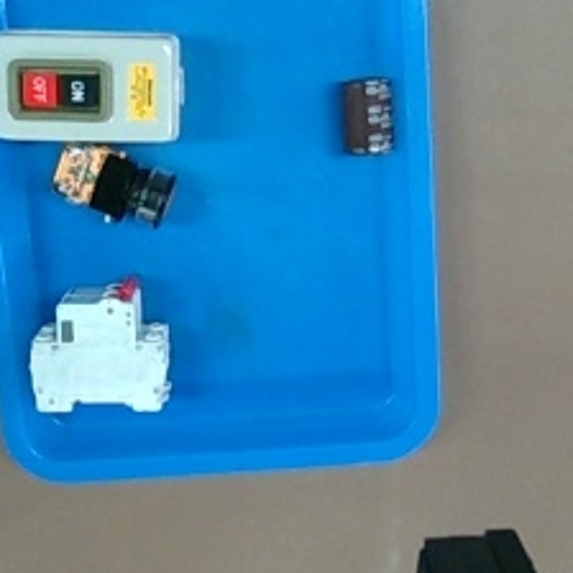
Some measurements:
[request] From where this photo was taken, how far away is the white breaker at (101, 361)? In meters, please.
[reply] around 0.580 meters
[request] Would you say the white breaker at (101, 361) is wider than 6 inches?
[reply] no
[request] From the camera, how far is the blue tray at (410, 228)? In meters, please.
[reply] around 0.577 meters
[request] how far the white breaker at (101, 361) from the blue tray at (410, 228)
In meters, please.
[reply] around 0.196 meters
